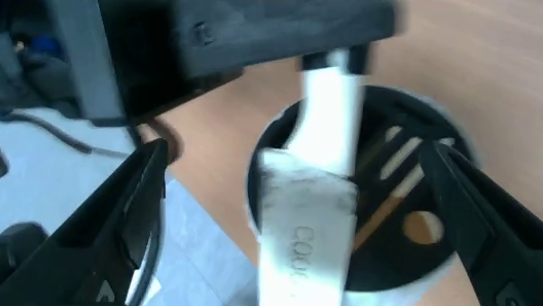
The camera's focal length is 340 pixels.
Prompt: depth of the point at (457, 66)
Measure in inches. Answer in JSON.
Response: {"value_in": 19.5}

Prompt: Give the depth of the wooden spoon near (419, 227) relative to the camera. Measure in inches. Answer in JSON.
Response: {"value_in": 7.6}

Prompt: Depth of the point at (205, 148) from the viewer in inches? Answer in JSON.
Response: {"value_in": 20.1}

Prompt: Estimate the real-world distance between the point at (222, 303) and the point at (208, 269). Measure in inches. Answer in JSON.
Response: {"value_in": 5.5}

